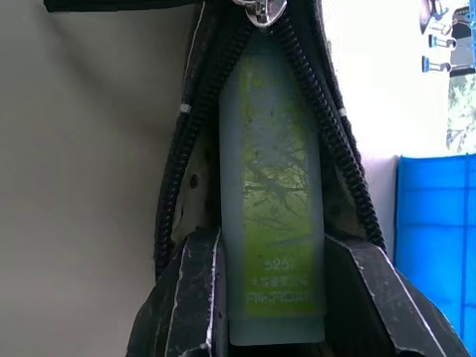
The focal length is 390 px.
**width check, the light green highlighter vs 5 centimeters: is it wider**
Nope.

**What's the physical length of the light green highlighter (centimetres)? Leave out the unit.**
6.7

